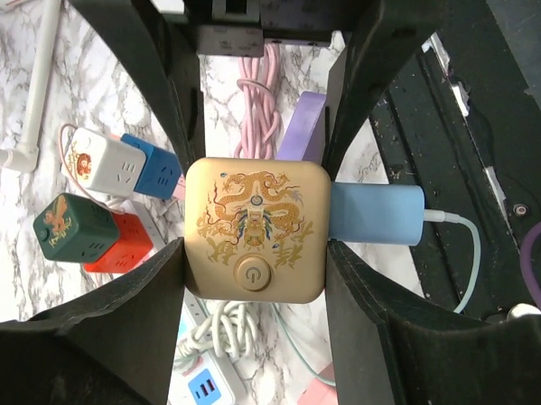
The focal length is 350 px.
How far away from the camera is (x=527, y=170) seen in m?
0.332

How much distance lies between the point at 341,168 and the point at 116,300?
34.9 centimetres

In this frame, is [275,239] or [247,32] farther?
[247,32]

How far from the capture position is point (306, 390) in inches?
12.68

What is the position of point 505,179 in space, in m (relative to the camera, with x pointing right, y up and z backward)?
(0.229, 0.023, -0.338)

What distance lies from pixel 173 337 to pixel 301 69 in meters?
0.403

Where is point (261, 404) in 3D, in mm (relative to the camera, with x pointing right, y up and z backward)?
(-10, -230, -396)

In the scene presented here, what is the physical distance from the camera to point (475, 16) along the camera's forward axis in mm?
376

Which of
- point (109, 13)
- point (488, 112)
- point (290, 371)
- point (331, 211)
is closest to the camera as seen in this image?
point (109, 13)

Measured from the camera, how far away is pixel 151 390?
97mm

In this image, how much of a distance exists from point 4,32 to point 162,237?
0.645m

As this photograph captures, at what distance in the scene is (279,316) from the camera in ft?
1.332

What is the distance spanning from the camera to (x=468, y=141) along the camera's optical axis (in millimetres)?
358

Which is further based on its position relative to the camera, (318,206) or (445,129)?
(445,129)

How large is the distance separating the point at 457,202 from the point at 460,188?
1.4cm

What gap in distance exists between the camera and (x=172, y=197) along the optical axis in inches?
19.72

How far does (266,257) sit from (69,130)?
61.4 cm

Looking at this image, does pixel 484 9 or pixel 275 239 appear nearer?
pixel 275 239

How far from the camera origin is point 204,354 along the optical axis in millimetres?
396

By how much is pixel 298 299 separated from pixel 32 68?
79.9 centimetres

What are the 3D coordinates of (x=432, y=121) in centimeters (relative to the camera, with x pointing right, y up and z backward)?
(17.4, 8.7, -37.7)

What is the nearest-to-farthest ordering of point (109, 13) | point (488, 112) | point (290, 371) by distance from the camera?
1. point (109, 13)
2. point (488, 112)
3. point (290, 371)

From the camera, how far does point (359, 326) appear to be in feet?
0.288
